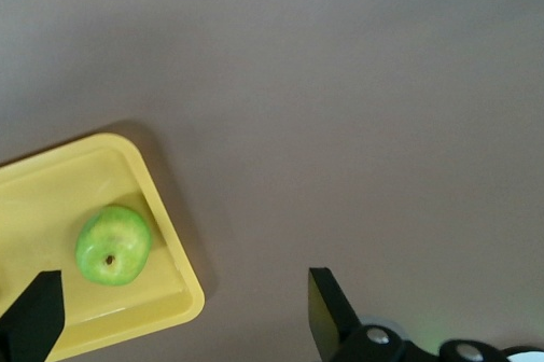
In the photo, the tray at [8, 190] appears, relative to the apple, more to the left.
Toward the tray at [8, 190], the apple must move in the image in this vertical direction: up.
